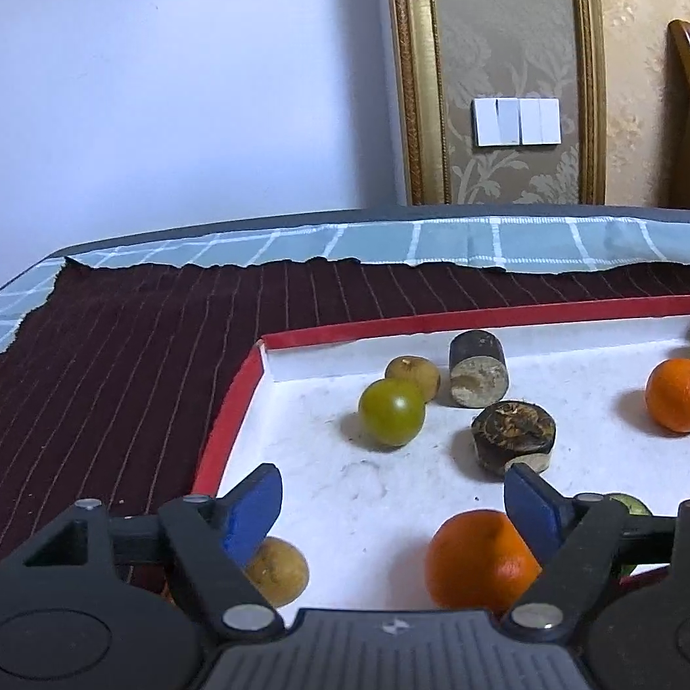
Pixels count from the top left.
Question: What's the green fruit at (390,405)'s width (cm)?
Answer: 3.2 centimetres

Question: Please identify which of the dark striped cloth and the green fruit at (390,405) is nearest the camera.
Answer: the green fruit

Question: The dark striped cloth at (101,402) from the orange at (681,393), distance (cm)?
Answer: 36.4 centimetres

